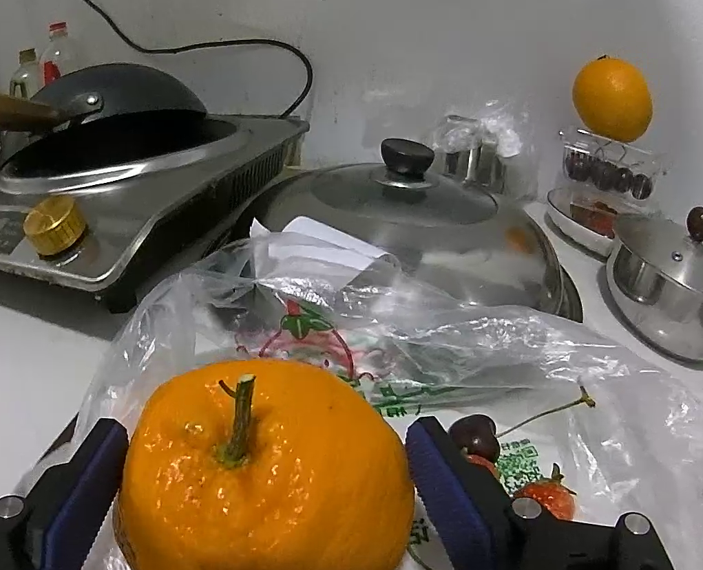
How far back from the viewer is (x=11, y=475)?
0.480 feet

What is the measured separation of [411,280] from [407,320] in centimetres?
2.1

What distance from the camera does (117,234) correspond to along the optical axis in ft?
0.73

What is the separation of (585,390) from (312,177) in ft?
0.87

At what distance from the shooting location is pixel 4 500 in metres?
0.05

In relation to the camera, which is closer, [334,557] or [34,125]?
[334,557]

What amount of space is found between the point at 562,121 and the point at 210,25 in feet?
1.72

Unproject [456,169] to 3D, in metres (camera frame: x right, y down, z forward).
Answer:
(0.122, -0.130, 0.462)

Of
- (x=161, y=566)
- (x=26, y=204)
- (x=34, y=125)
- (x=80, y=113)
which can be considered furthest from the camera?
(x=80, y=113)

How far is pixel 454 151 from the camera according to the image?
1.466 ft

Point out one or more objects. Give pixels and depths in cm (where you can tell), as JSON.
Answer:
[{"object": "clear plastic bag", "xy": [411, 337]}, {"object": "glass lid", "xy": [411, 199]}, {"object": "small steel pot", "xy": [679, 296]}, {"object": "large orange", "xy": [266, 495], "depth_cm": 8.3}]

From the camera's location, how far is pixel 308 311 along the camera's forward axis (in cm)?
20.9

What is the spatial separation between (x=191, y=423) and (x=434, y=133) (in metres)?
0.43

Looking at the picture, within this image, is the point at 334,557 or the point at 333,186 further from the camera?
the point at 333,186

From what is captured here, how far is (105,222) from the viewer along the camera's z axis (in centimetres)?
23.3

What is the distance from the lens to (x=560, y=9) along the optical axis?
1.381 feet

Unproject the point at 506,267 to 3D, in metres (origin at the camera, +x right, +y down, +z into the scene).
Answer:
(0.111, -0.013, 0.288)

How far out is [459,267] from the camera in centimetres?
27.8
